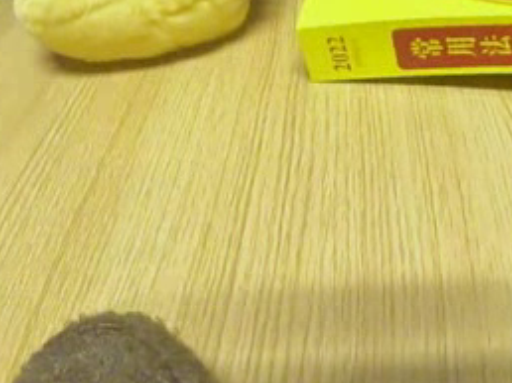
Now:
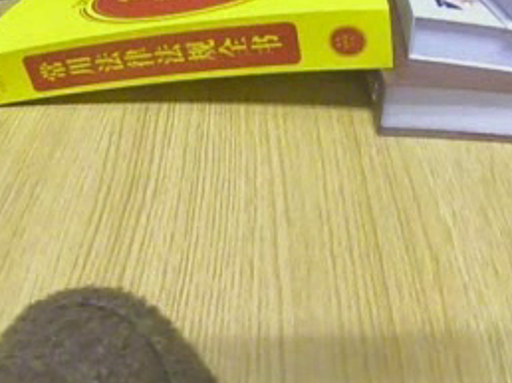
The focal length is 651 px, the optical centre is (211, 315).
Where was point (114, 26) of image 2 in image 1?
[498, 7]
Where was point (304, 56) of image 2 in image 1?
out of view
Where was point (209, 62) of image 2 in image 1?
out of view
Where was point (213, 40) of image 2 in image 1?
out of view
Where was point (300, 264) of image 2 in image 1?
out of view
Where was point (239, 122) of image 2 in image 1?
out of view
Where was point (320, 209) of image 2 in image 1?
out of view
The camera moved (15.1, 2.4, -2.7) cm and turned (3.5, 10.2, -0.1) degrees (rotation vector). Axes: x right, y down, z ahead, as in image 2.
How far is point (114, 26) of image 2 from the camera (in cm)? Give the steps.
In image 1: (498, 7)
Lens distortion: too large to triangulate
Estimated depth ≈ 33.5 cm
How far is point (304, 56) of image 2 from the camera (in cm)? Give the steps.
In image 1: out of view, so can't triangulate
Estimated depth ≈ 31.8 cm
